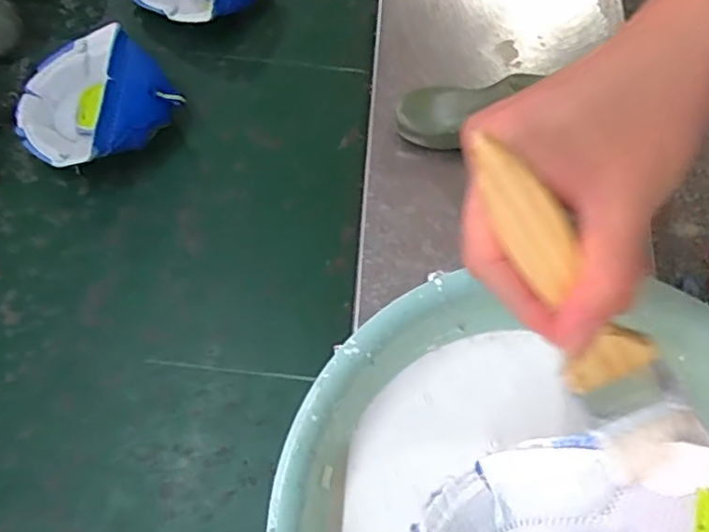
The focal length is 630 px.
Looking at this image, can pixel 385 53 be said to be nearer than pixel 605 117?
No

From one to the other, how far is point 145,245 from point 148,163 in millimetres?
82

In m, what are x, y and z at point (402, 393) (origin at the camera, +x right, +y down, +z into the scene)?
(0.031, 0.084, 0.413)

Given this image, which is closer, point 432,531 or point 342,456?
point 432,531

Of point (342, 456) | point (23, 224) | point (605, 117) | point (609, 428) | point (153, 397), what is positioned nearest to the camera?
point (605, 117)

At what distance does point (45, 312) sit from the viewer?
508mm

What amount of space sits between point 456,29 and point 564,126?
448 mm

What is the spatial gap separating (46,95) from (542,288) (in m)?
0.521

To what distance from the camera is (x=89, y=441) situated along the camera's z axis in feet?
1.545

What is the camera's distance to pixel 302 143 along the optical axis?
1.929ft

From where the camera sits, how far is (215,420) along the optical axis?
481mm

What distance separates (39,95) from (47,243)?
0.475 ft

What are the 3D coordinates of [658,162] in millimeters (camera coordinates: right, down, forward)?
(102, -35, 210)

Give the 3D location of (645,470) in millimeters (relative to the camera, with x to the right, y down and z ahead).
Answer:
(118, 84, 255)

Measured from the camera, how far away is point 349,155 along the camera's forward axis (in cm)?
58.0

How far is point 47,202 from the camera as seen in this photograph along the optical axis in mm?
547

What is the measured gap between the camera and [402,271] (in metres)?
0.512

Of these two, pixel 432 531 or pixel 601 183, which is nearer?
pixel 601 183

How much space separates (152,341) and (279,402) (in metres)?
0.114

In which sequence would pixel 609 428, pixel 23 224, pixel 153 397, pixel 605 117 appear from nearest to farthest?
pixel 605 117 → pixel 609 428 → pixel 153 397 → pixel 23 224

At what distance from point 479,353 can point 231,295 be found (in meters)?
0.217

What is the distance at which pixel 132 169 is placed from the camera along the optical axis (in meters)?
0.564

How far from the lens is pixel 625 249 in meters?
0.213
